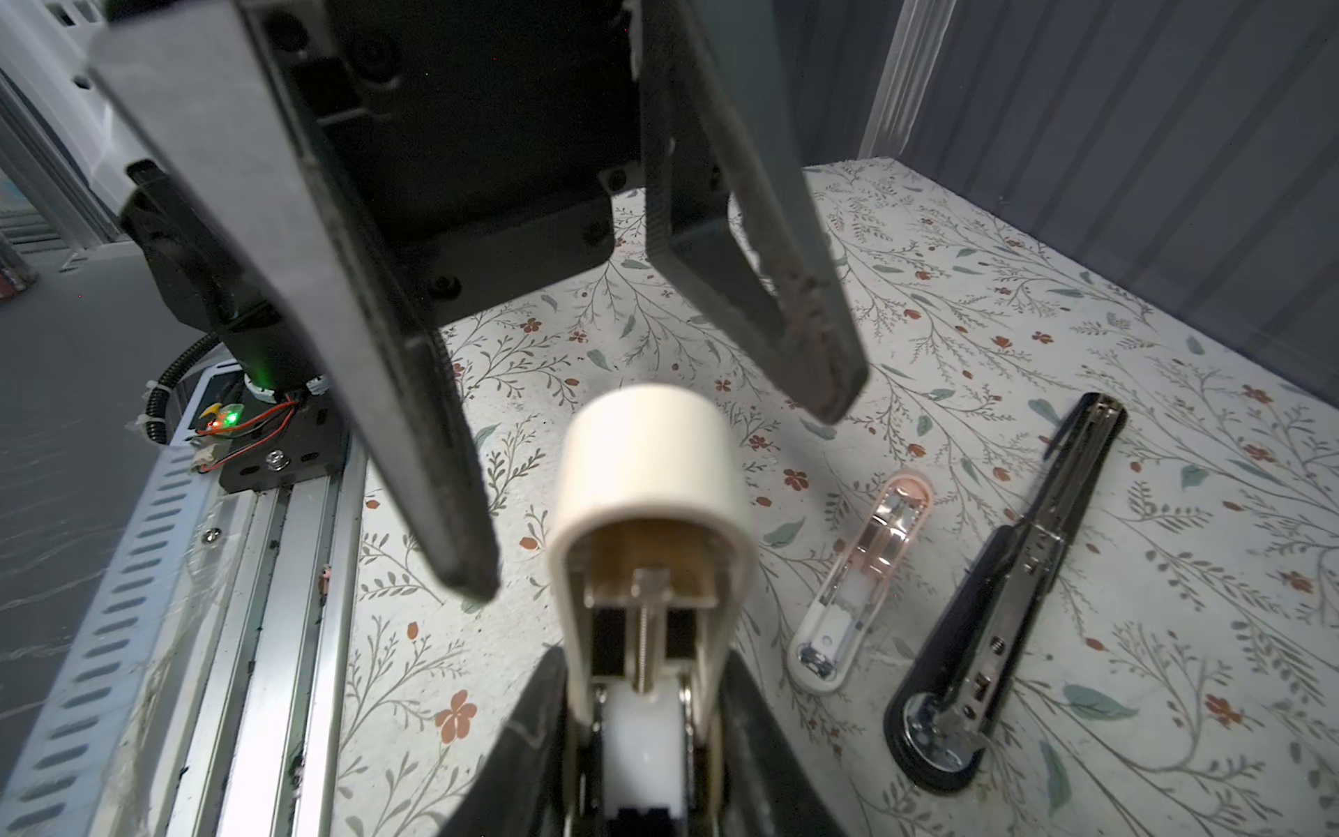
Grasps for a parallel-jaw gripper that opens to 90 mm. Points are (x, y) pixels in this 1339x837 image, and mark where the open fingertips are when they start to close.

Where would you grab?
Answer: [[804, 572], [891, 636]]

